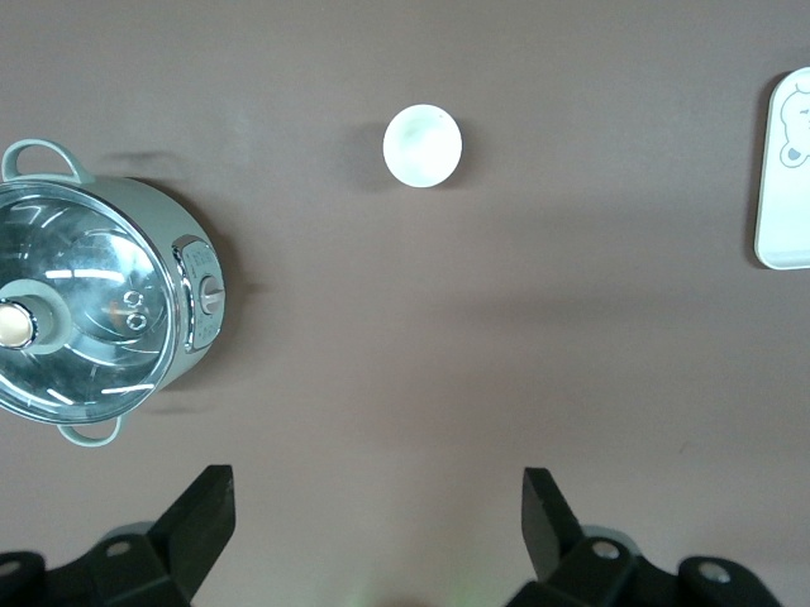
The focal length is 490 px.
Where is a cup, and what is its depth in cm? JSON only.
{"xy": [423, 144], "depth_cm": 49.5}
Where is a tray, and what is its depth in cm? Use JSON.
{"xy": [787, 177], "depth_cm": 56.1}
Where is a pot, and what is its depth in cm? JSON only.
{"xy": [95, 314], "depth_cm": 52.3}
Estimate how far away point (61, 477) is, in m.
0.664
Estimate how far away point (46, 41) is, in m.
0.534
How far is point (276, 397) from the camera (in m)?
0.634
